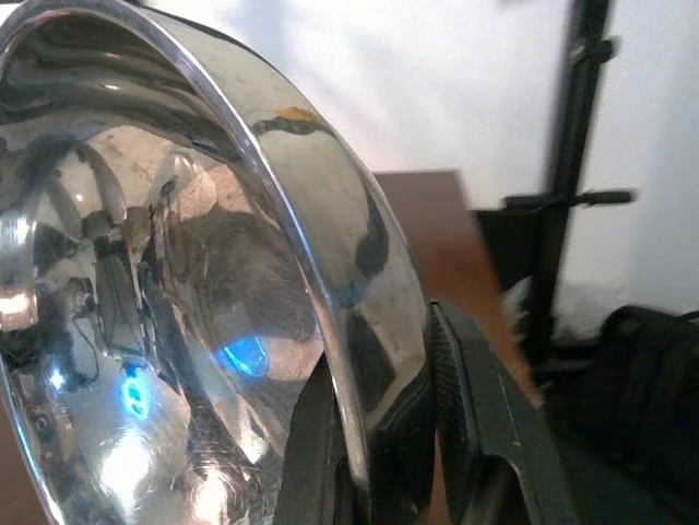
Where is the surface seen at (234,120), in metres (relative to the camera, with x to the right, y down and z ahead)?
(-0.016, -0.018, 0.061)

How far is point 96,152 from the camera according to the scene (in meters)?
0.14

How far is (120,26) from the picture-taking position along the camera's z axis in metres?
0.07

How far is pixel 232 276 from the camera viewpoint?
0.15 meters

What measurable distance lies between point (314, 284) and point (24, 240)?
0.515 feet

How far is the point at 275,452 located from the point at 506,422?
105 millimetres

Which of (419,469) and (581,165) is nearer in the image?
(419,469)

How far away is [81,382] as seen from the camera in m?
0.18

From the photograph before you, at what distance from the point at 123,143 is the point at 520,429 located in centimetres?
13.6

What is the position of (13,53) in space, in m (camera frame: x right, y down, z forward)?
(-0.076, -0.045, 0.100)

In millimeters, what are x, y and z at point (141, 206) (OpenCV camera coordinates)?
(-73, -17, 153)

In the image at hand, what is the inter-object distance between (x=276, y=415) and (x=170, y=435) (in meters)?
0.05

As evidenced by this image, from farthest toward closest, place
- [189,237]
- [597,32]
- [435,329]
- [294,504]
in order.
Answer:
1. [597,32]
2. [189,237]
3. [435,329]
4. [294,504]

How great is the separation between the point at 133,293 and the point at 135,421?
0.170 ft

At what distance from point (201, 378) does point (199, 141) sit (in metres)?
0.09

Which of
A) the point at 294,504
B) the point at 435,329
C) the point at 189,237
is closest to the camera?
the point at 294,504

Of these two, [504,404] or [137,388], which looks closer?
[504,404]

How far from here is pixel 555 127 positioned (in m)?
0.81

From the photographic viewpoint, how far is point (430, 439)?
0.08 metres

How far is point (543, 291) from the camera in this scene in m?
0.93

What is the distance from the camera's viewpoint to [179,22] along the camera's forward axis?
0.07 meters

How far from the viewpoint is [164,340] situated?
0.17 metres

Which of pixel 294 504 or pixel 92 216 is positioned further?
pixel 92 216
